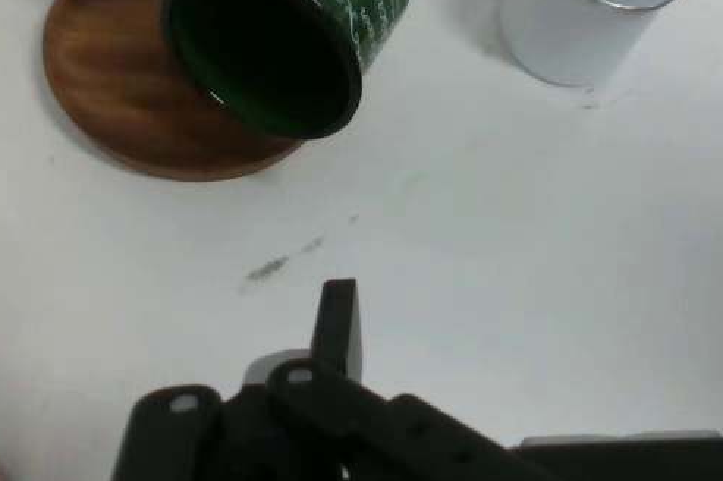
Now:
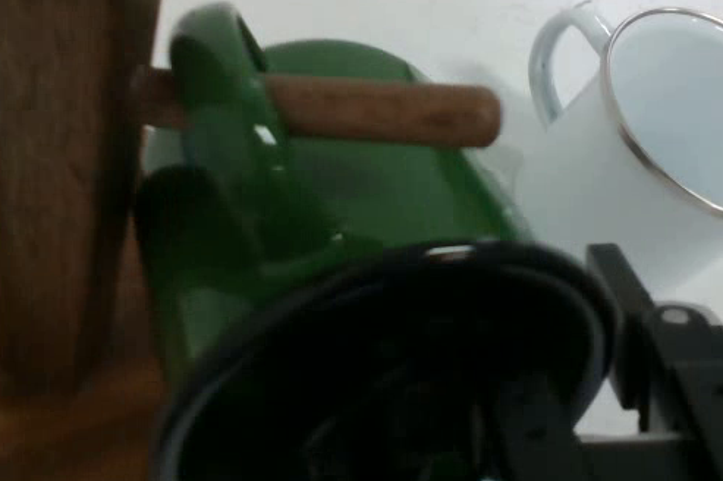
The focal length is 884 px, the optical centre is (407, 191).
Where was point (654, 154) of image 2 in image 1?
out of view
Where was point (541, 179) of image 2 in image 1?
out of view
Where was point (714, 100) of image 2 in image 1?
out of view
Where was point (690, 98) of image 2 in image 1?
out of view
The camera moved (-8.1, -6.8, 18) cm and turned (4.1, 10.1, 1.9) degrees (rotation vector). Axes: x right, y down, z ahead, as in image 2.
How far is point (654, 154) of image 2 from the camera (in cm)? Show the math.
In image 1: out of view, so can't triangulate
Depth: about 33.9 cm
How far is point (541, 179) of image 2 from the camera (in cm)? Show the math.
In image 1: out of view, so can't triangulate
Depth: about 31.9 cm
